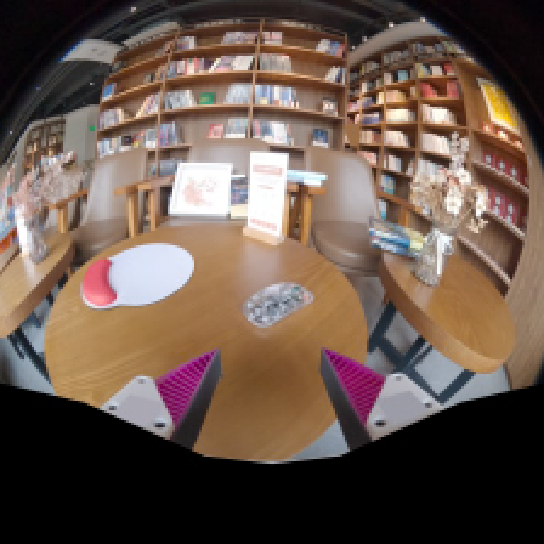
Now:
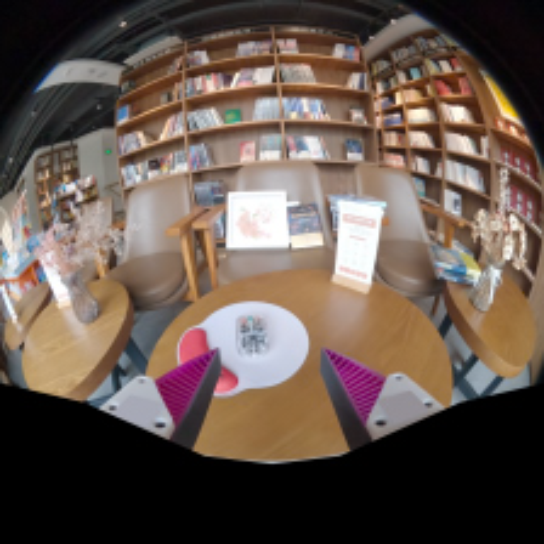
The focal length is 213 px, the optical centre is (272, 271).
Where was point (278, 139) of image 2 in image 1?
[244, 123]
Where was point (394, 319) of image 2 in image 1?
[298, 268]
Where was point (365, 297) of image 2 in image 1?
[272, 248]
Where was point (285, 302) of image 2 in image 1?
[188, 245]
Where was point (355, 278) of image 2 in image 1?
[265, 230]
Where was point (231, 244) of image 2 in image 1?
[174, 209]
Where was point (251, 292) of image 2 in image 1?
[164, 237]
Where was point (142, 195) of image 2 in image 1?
[106, 164]
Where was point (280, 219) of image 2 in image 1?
[223, 190]
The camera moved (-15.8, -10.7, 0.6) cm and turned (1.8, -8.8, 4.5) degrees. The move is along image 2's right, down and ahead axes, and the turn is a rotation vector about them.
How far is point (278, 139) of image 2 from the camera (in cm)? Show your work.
Match in image 1: (244, 123)
Lens distortion: too large to triangulate
Depth by eye ≈ 164.2 cm
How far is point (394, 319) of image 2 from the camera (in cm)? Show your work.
Match in image 1: (298, 268)
Lens distortion: too large to triangulate
Depth by eye ≈ 41.5 cm
